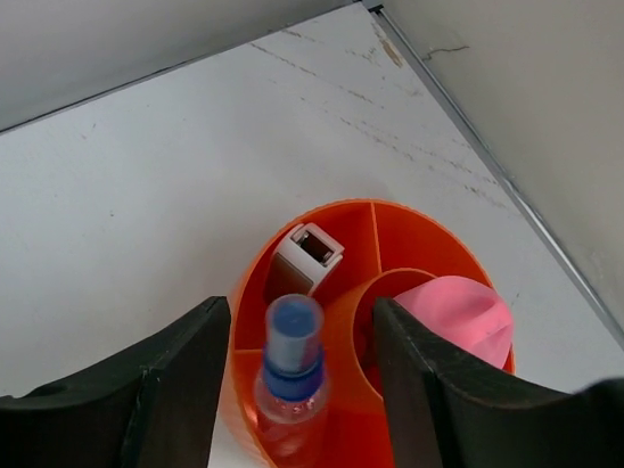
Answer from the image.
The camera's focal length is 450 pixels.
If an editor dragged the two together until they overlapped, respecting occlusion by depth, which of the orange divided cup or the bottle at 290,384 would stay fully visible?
The bottle.
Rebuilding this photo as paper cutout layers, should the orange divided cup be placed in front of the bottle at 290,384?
No.
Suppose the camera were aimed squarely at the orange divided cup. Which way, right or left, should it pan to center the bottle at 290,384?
Left.
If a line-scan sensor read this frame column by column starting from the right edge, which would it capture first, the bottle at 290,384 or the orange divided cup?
The orange divided cup.
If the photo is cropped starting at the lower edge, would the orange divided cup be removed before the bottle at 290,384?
No.
